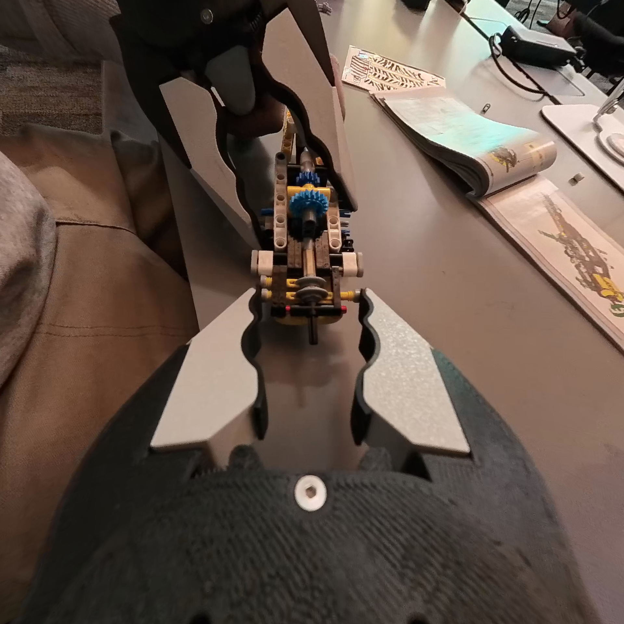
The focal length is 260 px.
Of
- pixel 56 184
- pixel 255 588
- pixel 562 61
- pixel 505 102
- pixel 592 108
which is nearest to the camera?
pixel 255 588

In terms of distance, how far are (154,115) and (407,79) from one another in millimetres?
370

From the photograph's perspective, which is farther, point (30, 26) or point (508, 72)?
point (508, 72)

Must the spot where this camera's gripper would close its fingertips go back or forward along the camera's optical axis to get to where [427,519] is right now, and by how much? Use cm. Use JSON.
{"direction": "back", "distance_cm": 10.6}

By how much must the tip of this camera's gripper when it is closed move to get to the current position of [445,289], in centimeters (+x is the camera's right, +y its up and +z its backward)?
(10.8, 0.4, -6.0)

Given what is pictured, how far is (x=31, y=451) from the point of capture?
0.149 m

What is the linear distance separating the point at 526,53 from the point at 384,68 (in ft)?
1.096

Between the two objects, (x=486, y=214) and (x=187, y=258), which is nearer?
(x=187, y=258)

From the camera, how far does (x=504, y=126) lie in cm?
31.3

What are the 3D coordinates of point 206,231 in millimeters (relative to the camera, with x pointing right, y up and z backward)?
(-78, 59, -193)

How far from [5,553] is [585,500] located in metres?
0.337

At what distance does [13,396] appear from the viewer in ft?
0.498

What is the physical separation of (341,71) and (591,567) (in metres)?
0.498

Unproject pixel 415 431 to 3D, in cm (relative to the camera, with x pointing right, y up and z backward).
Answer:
(2.6, -3.0, -6.5)

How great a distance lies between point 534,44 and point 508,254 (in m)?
0.511

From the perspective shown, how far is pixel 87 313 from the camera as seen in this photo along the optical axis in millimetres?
182

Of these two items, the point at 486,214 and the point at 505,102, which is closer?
the point at 486,214

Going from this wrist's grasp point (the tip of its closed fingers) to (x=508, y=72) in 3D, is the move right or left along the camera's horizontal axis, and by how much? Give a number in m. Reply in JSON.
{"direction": "right", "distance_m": 0.330}

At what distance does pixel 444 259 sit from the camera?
0.227 m

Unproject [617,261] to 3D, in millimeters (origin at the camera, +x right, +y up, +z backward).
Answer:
(316, 52, -271)

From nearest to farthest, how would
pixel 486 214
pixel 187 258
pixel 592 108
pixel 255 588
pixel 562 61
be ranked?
pixel 255 588 → pixel 187 258 → pixel 486 214 → pixel 592 108 → pixel 562 61

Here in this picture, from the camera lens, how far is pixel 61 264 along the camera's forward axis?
0.600ft

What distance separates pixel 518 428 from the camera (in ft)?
0.571

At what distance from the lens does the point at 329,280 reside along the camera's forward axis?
6.09 inches

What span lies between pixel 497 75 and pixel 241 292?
1.848 feet

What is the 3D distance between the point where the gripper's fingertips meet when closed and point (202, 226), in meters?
0.103

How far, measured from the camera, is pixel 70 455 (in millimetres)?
155
